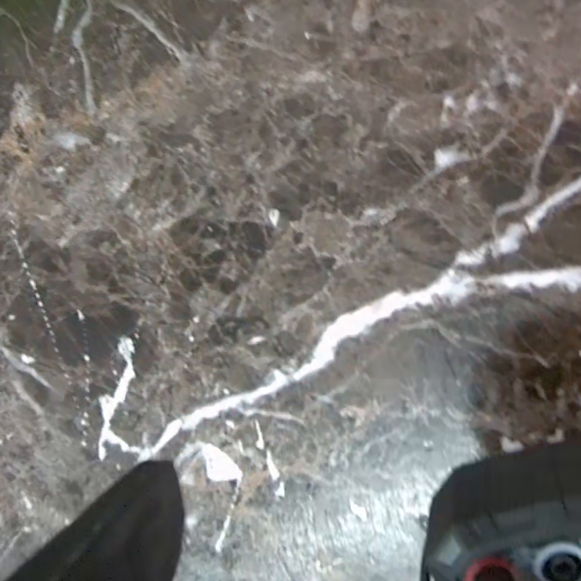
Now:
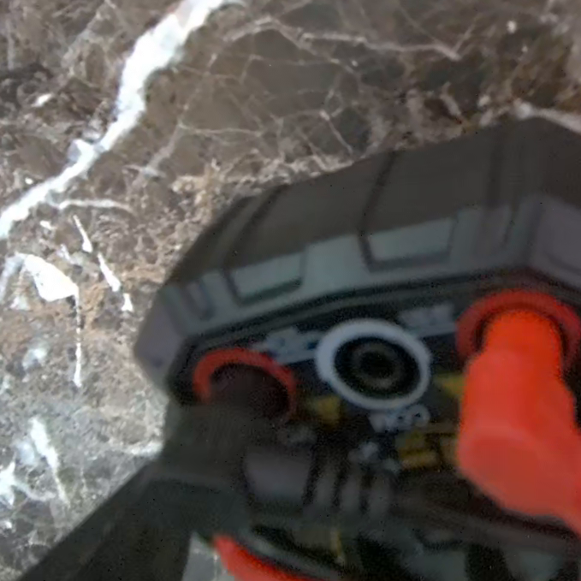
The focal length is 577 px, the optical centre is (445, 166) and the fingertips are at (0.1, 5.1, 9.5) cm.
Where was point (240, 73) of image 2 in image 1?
[407, 349]
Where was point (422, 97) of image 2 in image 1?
[523, 384]
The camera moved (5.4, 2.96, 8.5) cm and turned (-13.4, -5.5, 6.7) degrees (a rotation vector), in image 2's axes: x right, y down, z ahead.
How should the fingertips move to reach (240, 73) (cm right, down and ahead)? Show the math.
Match in image 1: (407, 349)
Lens distortion: small
With the camera's turn undone = (407, 349) rotated by (13.4, 5.5, -6.7) degrees = (476, 208)
Parallax in x = 476 − 240 = 236 px
Pixels from centre = 476 − 445 = 31 px
Depth = (focal length × move right − pixels from centre × move ahead) / parallax = (577 × 5.4 − 31 × 8.5) / 236 = (3115.8 − 263.5) / 236 = 2852.3 / 236 = 12.1 cm
Right of the camera ≈ -4.3 cm
Down from the camera ≈ -1.8 cm
Offset = (right, down, depth) − fingertips = (-4.3, -1.8, 12.1) − (0.1, 5.1, 9.5) = (-4.4, -6.9, 2.6) cm
Between the fingers? no
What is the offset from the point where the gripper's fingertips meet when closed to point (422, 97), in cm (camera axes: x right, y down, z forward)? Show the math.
Match in image 1: (523, 384)
Lens distortion: small
With the camera's turn undone = (523, 384) rotated by (13.4, 5.5, -6.7) degrees = (591, 230)
Parallax in x = 591 − 422 = 169 px
Pixels from centre = 591 − 445 = 146 px
Depth = (focal length × move right − pixels from centre × move ahead) / parallax = (577 × 5.4 − 146 × 8.5) / 169 = (3115.8 − 1241) / 169 = 1874.8 / 169 = 11.1 cm
Right of the camera = (x − centre x) × depth / focal length = (422 − 445) × 11.1 / 577 = -0.4 cm
Down from the camera = (y − centre y) × depth / focal length = (97 − 166) × 11.1 / 577 = -1.3 cm
Offset = (right, down, depth) − fingertips = (-0.4, -1.3, 11.1) − (0.1, 5.1, 9.5) = (-0.5, -6.4, 1.6) cm
Between the fingers? no
